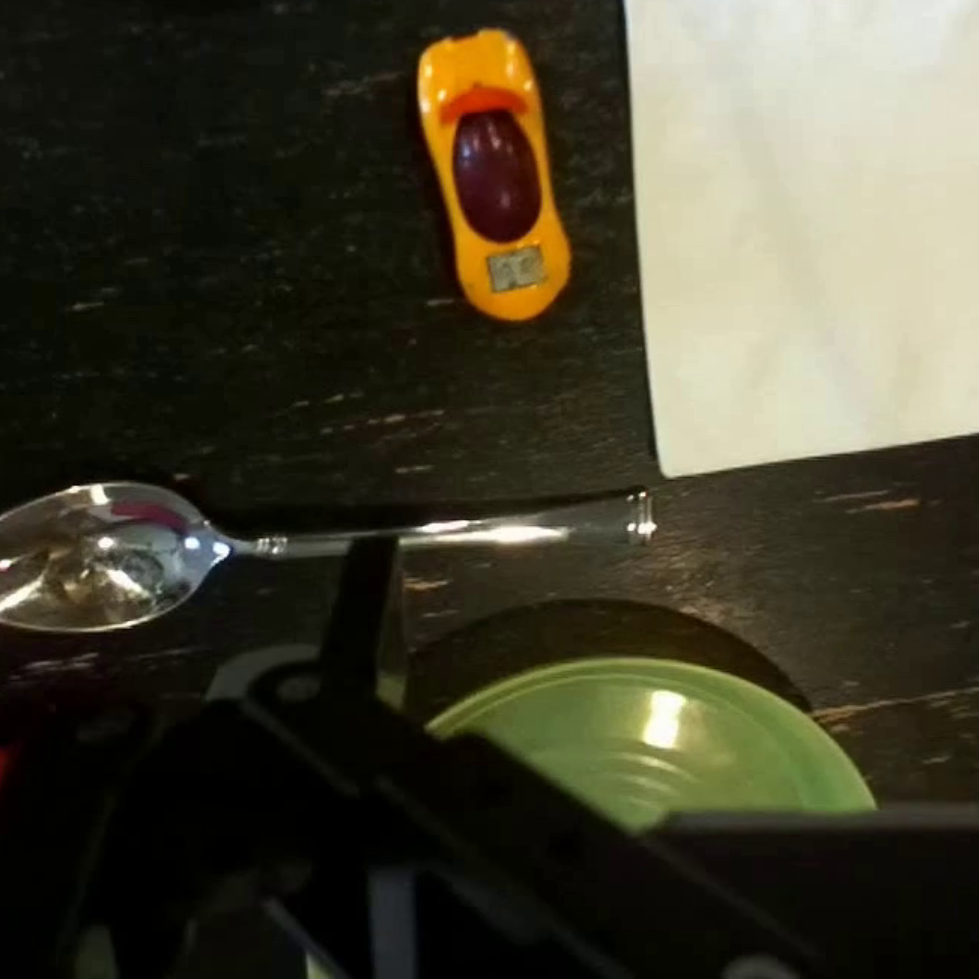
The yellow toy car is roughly 28 mm across.
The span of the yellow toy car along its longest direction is 74 mm.
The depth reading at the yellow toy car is 284 mm.
